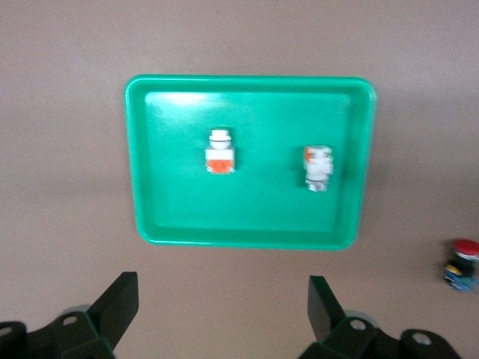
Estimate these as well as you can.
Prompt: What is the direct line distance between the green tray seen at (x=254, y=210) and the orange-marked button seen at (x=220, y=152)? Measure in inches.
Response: 4.5 in

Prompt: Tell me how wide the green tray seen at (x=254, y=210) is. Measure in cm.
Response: 33.9 cm

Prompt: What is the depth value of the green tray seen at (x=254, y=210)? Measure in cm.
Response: 45.9 cm

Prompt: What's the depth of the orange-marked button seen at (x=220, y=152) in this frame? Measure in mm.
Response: 400 mm

